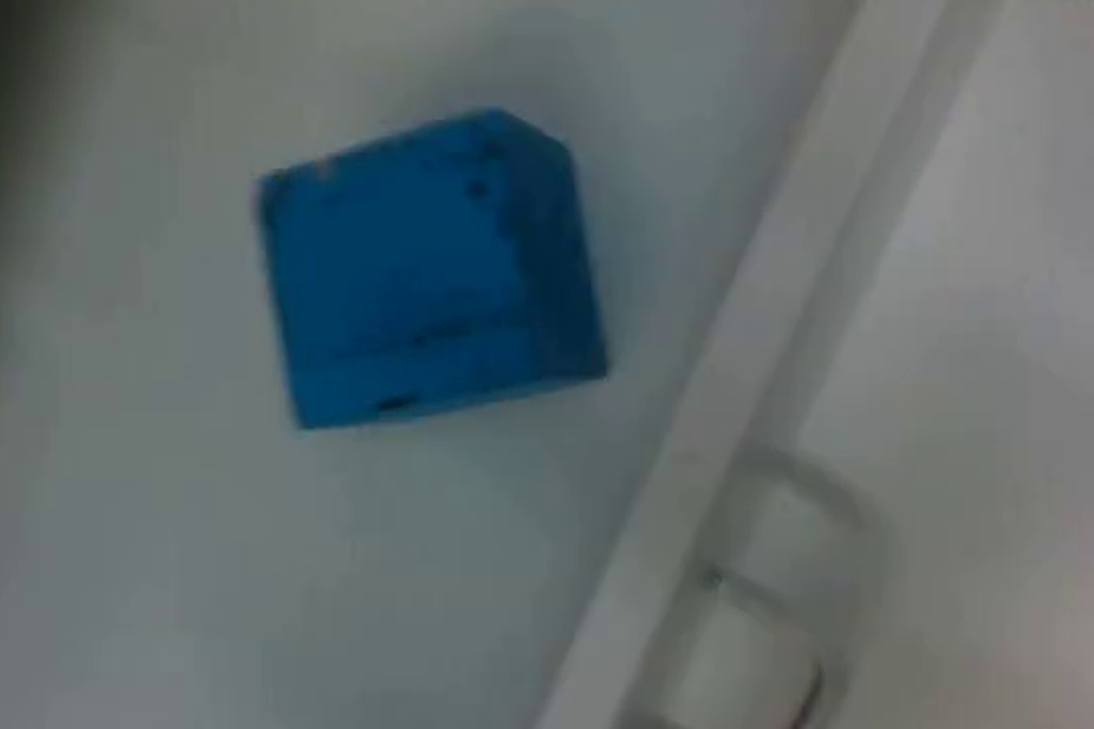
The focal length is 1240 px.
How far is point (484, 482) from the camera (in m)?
0.280
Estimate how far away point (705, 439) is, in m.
0.208
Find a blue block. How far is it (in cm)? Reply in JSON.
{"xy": [429, 262], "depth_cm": 22.5}
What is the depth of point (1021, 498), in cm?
22.8
